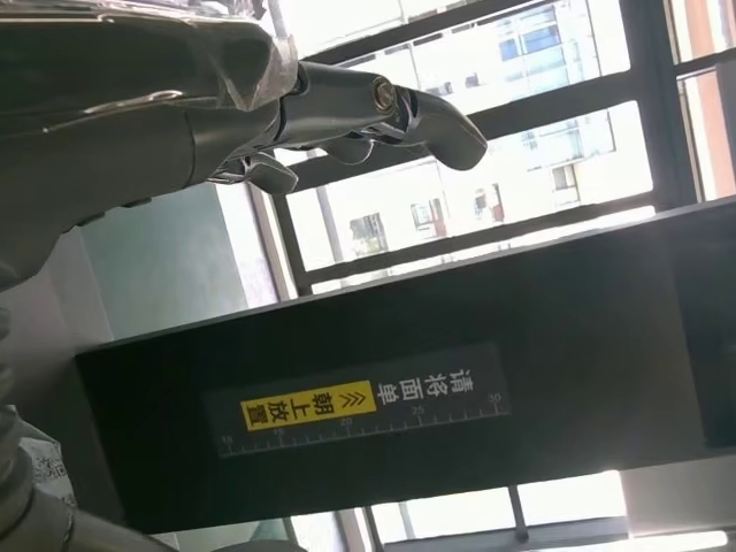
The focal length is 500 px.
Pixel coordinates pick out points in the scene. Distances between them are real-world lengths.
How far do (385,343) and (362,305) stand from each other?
0.03 metres

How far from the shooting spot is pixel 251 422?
35.4 centimetres

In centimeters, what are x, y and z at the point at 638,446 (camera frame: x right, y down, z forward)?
(17.0, 10.7, 31.1)

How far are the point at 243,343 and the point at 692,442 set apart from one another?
0.30 m

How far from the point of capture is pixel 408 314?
0.32 meters

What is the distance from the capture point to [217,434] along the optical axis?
0.36 m

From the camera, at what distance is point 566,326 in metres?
0.31

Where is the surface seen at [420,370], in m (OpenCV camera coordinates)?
(0.035, 0.063, 0.328)

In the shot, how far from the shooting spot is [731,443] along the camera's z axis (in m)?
0.30

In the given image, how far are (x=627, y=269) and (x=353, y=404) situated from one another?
0.19 m

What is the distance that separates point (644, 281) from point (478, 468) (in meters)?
0.16

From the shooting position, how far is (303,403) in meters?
0.34

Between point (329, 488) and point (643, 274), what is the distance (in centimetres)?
25.0

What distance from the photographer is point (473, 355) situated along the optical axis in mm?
321

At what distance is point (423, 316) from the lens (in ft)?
1.05

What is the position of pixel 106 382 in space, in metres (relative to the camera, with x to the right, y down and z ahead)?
(-0.201, 0.082, 0.373)

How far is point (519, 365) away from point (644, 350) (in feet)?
0.24

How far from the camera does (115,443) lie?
14.83 inches
